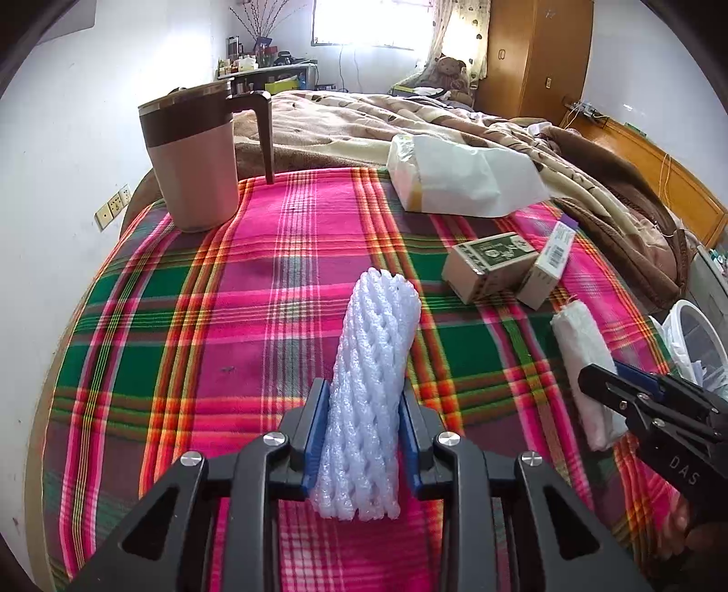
Q: The spot at pixel (x=469, y=148) is how far from the camera? Measure in centimetres.
A: 23.3 centimeters
Q: The spot at pixel (x=571, y=258) is how far from the camera? Measure in centimetres.
A: 23.1 centimeters
Q: The spot at pixel (x=300, y=541) is how far from the camera? Measure in centimetres.
A: 8.9 centimeters
